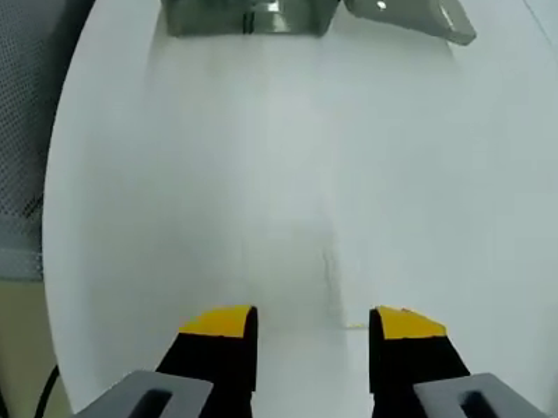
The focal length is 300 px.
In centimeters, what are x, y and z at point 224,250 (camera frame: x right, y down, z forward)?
(-2.8, 2.2, 14.9)

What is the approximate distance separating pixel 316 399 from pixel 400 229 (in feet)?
0.360

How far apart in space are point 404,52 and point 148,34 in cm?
19.1

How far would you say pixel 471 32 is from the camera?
16.4cm

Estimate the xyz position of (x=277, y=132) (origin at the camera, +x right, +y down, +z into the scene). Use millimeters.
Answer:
(-1, -43, 164)

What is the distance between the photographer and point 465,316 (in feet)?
0.512

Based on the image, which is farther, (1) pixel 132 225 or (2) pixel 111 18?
(2) pixel 111 18

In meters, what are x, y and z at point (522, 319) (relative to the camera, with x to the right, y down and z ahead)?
(0.182, 0.094, 0.160)

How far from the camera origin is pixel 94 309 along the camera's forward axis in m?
0.134

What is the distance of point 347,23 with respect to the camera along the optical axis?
0.607 ft

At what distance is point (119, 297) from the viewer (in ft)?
0.452

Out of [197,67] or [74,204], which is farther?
[197,67]

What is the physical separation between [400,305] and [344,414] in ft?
0.243

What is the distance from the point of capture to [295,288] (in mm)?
150

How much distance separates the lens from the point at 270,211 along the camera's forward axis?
155mm

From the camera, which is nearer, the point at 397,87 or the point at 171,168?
the point at 171,168

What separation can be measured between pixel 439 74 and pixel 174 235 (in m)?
0.217

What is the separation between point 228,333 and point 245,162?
94mm

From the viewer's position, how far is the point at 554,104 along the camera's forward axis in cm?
20.8

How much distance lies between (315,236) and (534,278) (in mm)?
189

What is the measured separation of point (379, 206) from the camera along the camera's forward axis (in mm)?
162
